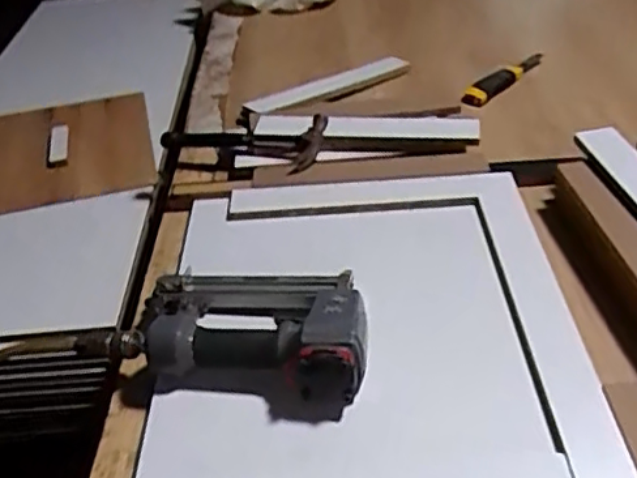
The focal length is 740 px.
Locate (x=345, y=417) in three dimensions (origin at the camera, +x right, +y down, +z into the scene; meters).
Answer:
(0.024, 0.159, 0.660)

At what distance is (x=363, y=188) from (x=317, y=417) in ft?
1.195

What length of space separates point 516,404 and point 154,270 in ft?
1.433

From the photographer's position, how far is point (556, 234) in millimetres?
880

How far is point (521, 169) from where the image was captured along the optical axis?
958mm

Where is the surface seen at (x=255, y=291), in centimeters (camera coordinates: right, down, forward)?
(-6.5, 5.4, 76.1)

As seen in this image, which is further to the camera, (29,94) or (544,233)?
(29,94)

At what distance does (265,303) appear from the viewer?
0.759 meters

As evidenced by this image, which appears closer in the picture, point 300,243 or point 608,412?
point 608,412

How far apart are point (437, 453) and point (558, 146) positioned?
0.717 metres

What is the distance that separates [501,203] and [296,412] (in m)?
0.391

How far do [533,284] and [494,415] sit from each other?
0.192 m

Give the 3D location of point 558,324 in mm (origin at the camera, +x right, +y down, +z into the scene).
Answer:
(241, 86, 737)

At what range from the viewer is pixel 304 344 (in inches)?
25.14

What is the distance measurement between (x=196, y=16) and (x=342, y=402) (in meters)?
1.182

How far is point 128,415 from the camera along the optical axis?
69.8cm

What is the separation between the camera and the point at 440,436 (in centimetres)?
63.0

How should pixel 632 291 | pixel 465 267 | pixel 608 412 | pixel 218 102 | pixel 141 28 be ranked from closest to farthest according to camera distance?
pixel 608 412
pixel 632 291
pixel 465 267
pixel 218 102
pixel 141 28

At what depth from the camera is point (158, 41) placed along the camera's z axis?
1630 mm

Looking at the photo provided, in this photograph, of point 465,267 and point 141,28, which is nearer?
point 465,267

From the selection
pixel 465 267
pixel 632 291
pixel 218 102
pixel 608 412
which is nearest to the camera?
pixel 608 412

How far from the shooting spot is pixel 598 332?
2.452 ft

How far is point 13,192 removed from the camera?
111.0 cm
